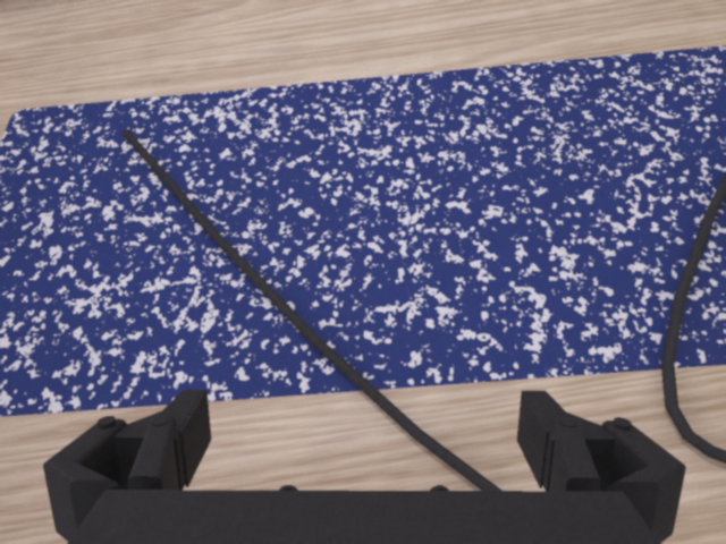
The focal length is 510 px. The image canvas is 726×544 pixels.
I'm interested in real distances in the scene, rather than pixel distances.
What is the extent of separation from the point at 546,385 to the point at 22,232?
1.036 ft

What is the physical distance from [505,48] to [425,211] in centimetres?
15.4

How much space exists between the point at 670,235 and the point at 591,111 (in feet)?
0.32

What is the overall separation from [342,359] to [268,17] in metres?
0.29

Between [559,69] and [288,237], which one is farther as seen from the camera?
[559,69]

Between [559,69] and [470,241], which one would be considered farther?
[559,69]

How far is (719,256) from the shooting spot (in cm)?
27.5

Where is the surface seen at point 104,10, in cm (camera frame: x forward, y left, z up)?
(41.7, 21.1, 21.4)

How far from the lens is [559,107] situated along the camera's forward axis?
33.4cm

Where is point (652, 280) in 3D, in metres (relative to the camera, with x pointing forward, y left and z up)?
(0.271, -0.154, -0.005)

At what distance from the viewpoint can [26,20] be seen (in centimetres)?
41.7

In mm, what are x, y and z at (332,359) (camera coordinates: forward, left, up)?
(256, 15, -44)

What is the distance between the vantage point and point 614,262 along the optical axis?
0.28 metres

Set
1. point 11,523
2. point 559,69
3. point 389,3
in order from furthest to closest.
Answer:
point 389,3 → point 559,69 → point 11,523

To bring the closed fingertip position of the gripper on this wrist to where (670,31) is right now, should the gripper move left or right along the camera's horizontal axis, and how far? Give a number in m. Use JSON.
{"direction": "right", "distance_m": 0.218}

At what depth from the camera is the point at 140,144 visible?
33.6 cm

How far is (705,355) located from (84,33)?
477mm

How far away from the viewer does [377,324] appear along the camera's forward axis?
26.9cm

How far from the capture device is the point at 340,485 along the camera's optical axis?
0.764 ft

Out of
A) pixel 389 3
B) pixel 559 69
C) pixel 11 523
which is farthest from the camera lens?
pixel 389 3

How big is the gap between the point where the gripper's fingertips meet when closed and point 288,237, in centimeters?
15.4

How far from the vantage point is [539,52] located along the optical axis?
0.36 m

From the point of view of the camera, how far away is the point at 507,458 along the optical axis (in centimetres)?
23.4

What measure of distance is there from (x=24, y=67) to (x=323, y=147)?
0.825 feet

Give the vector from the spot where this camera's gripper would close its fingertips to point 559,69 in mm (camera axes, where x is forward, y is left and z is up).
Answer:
(183, -135, 186)

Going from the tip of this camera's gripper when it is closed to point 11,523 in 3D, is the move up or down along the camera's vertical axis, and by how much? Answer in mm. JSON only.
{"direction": "down", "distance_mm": 68}

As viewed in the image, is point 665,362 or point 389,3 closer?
point 665,362
